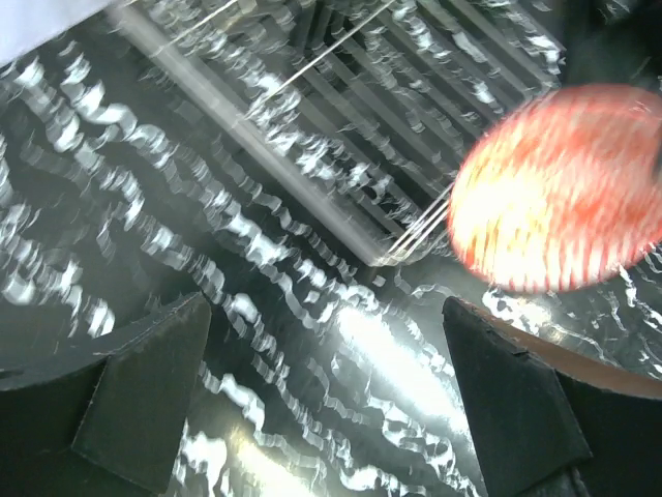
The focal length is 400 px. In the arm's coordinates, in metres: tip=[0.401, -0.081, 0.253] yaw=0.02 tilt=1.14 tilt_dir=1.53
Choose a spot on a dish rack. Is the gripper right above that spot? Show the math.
Dish rack: pixel (359, 100)
Where the gripper would land: (291, 340)
Gap right in the picture ≈ 0.065 m
Gap up in the picture ≈ 0.262 m
Picture right, in the arm's axes = (cos(yaw), sin(yaw)) = (cos(0.02), sin(0.02)) = (1.000, 0.020)
Picture up, in the arm's axes = (-sin(yaw), cos(yaw)) = (-0.020, 1.000)
Move = gap right · picture right + gap up · picture up = 0.065 · (1.000, 0.020) + 0.262 · (-0.020, 1.000) = (0.060, 0.263) m
New position = tip + move = (0.401, -0.081) + (0.060, 0.263) = (0.461, 0.182) m
Distance to move = √(0.060² + 0.263²) = 0.270 m
Lined up (within 0.02 m)? 0.270 ≥ 0.02, so no
